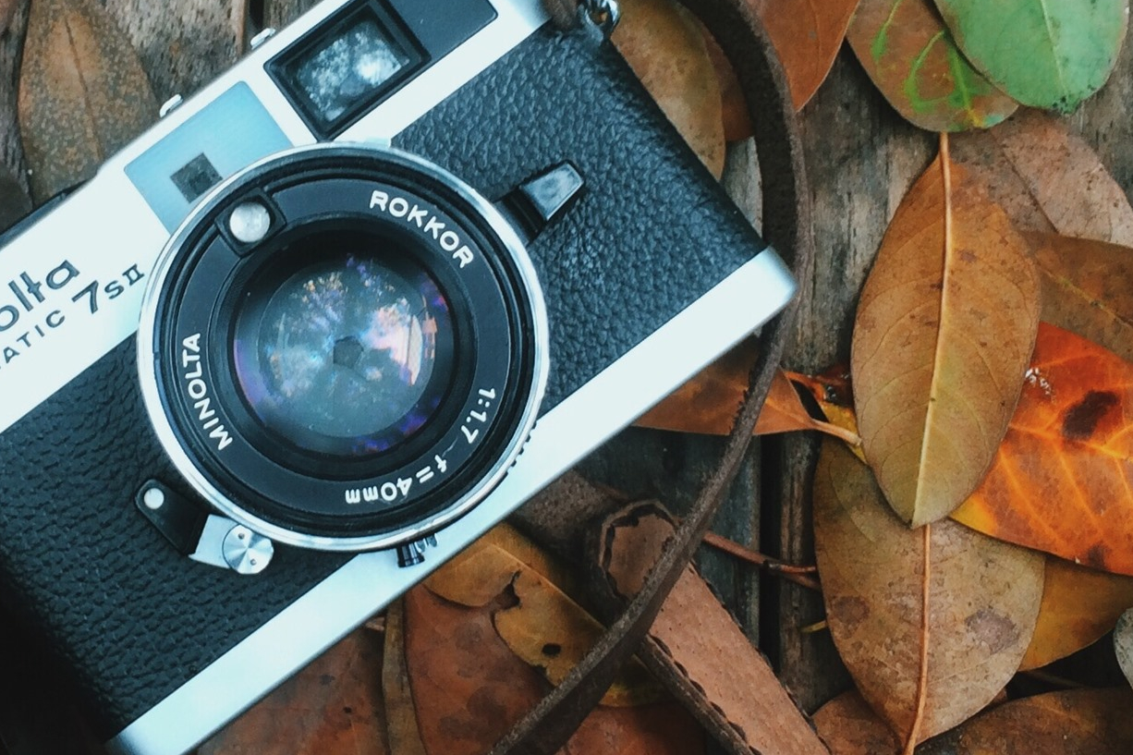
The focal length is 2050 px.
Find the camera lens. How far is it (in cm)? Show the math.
Pixel: (343, 347)
Endpoints: (239, 380), (450, 319)
Apparent size = √((450 − 239)² + (380 − 319)²) = 220 px
Actual size ≈ 3.1 cm
Depth = focal length × actual size / apparent size = 2050 × 3.1 / 220 = 28.9 cm
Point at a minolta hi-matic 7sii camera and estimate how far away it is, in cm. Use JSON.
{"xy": [314, 329], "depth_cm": 28.7}
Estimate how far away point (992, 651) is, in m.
0.300
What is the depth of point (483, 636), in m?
0.308
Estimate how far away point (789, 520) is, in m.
0.318
